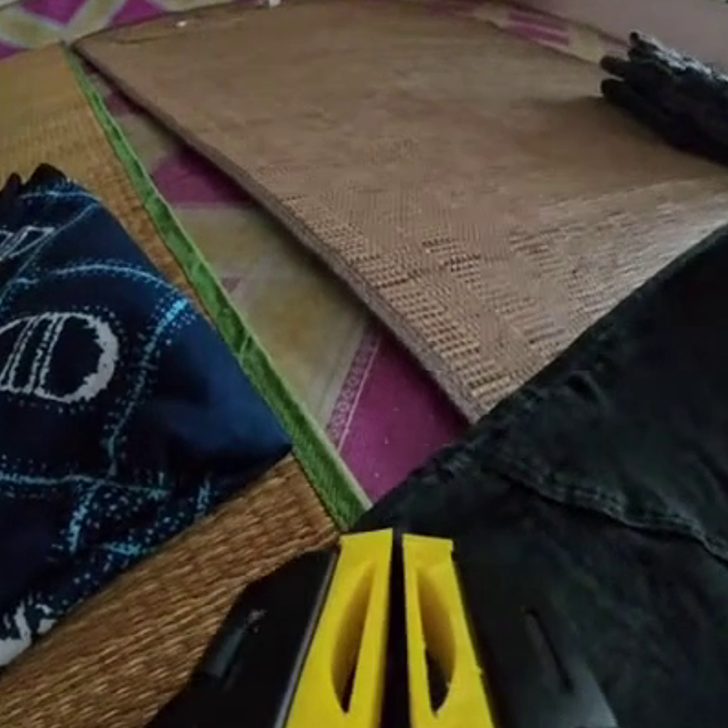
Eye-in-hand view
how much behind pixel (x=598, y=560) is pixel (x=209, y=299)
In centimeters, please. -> 11.1 cm.
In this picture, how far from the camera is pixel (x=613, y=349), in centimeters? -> 31.5 cm.
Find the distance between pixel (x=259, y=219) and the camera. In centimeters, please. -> 43.7 cm.
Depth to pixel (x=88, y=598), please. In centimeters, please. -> 19.0 cm.
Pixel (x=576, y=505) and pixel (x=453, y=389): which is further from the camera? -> Pixel (x=453, y=389).
